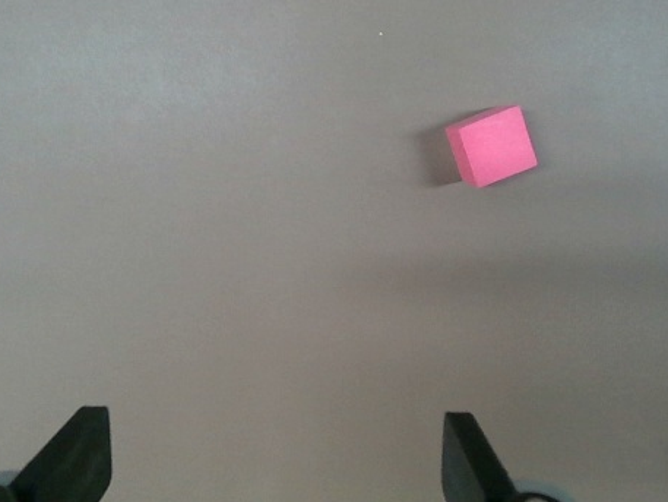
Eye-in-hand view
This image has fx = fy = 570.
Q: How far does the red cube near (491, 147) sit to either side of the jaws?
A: 174 mm right
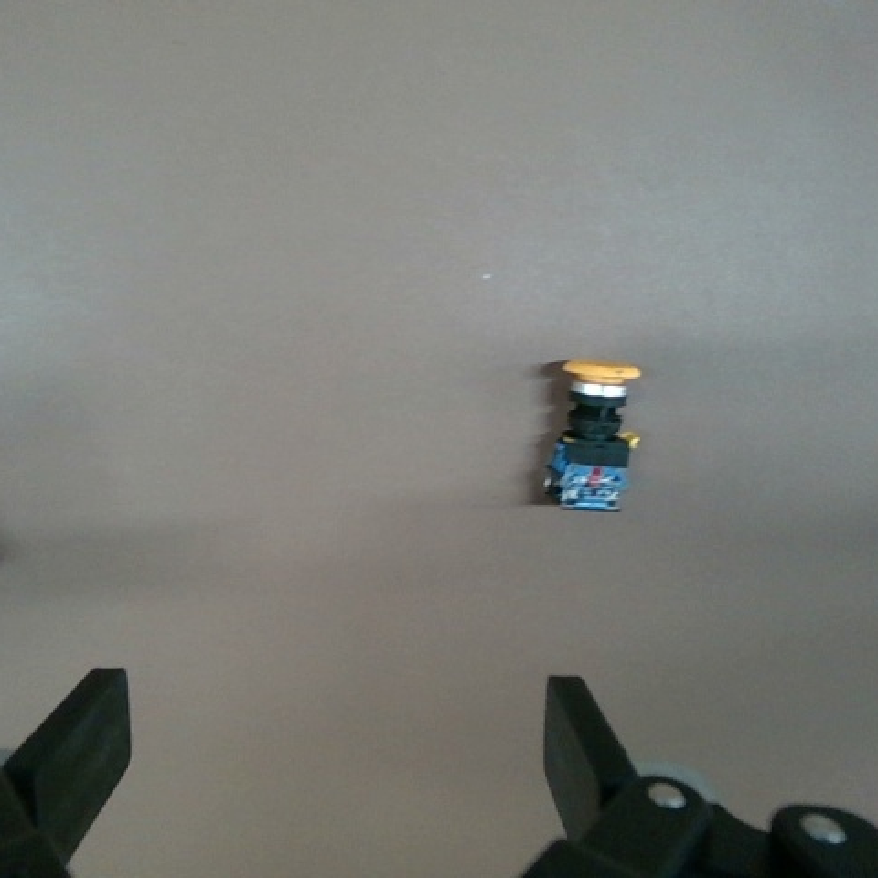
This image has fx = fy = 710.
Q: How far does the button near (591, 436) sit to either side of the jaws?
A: 120 mm right
